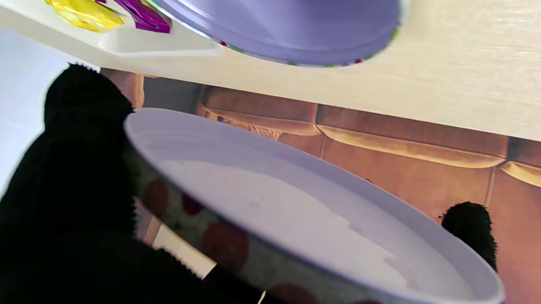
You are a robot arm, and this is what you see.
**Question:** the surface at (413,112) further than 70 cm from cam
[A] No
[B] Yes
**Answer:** A

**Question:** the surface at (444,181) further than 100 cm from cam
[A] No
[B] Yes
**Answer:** A

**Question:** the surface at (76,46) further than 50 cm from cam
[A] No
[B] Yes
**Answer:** B

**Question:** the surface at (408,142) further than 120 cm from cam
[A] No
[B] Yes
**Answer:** A

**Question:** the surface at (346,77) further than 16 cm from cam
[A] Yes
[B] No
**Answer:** A

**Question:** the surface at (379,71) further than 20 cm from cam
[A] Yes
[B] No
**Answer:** A

